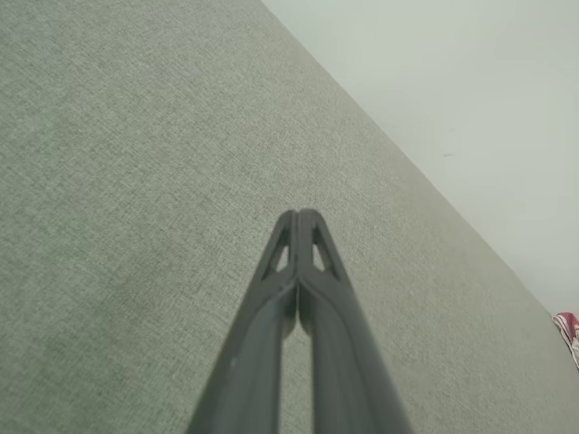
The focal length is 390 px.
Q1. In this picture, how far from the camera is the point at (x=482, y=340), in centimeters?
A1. 32.7 centimeters

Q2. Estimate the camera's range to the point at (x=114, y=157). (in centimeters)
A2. 17.5 centimeters

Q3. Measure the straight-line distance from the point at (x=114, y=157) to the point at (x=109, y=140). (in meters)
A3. 0.009 meters

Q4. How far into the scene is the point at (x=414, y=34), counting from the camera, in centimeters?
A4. 55.3 centimeters

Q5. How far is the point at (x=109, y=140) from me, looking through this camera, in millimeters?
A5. 177 millimeters

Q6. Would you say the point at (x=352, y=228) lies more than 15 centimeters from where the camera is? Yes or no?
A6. yes

